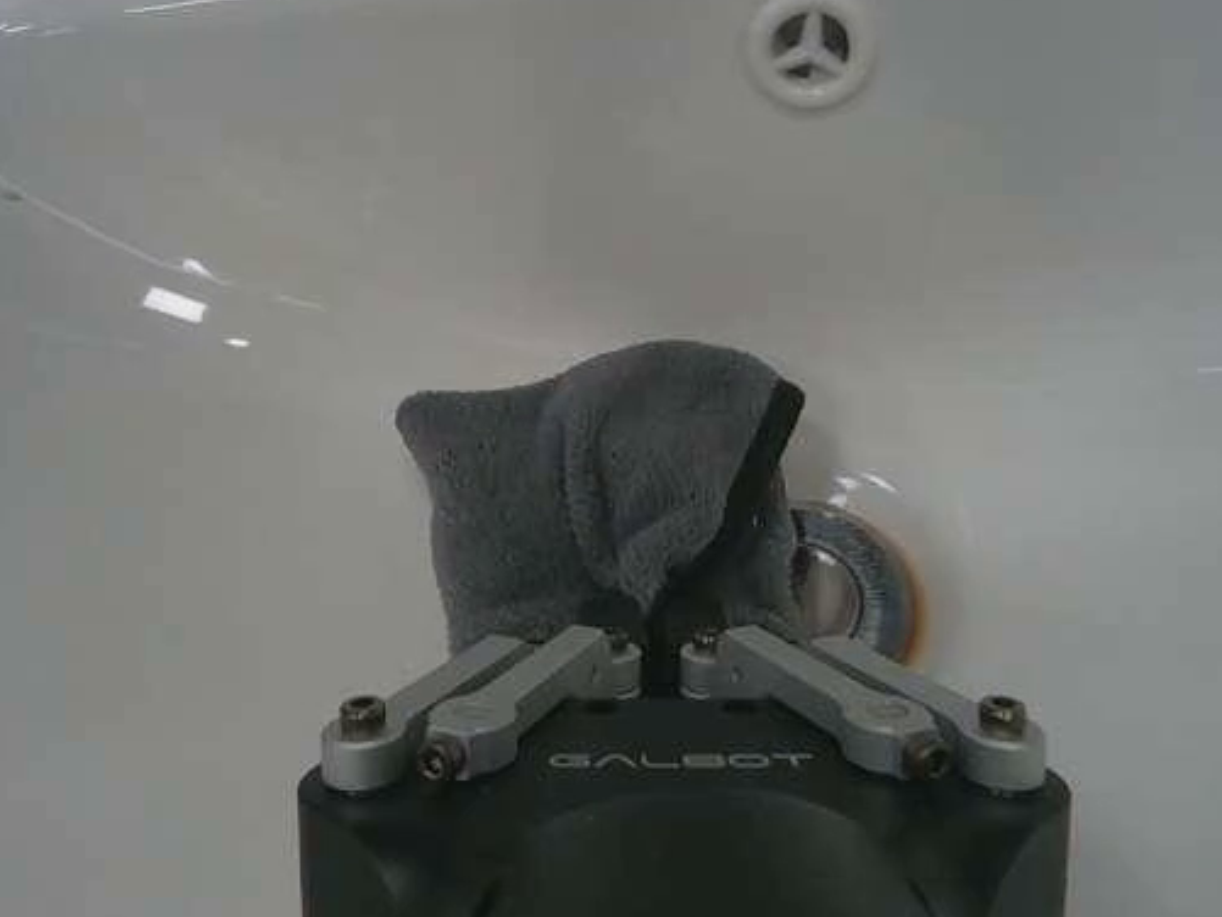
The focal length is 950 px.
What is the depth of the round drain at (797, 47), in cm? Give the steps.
Physical span ≈ 2.8 cm
Edge pixels: (747, 47), (871, 47)
Apparent span = 871 - 747 = 124 px
Depth = focal length * physical span / apparent span = 950 * 2.8 / 124 = 21.5 cm
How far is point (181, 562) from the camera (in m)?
0.267
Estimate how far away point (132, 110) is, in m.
0.255
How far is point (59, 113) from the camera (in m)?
0.256
